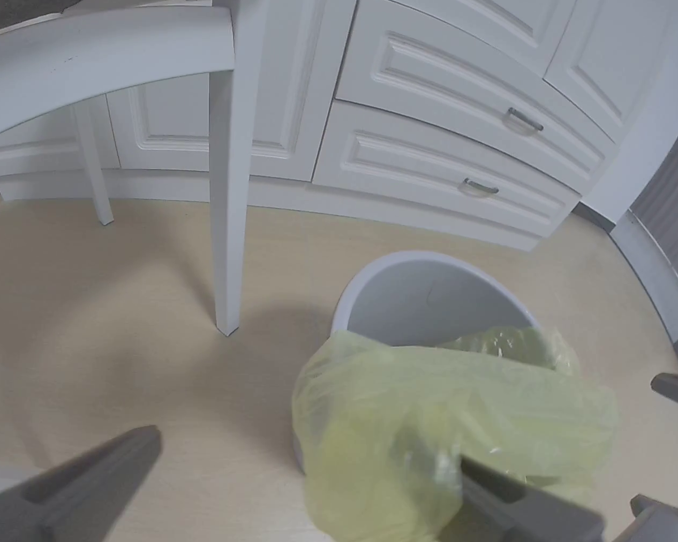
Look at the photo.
What's the distance from my viewpoint to the spot at pixel (152,247), in cm? Format: JSON
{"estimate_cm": 44.4}
What's the distance from my viewpoint to the spot at pixel (216,101), in cm? Format: JSON
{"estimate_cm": 16.4}
What's the distance from my viewpoint to the spot at pixel (230,136), in cm? Format: JSON
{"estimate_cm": 17.7}
What's the distance from my viewpoint to the spot at pixel (30,351), in cm? Format: JSON
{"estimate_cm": 23.9}
What's the distance from my viewpoint to the spot at pixel (458,138), in cm? Format: JSON
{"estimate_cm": 54.7}
What's the distance from my viewpoint to the spot at pixel (303,88), in cm? Format: JSON
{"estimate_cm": 42.8}
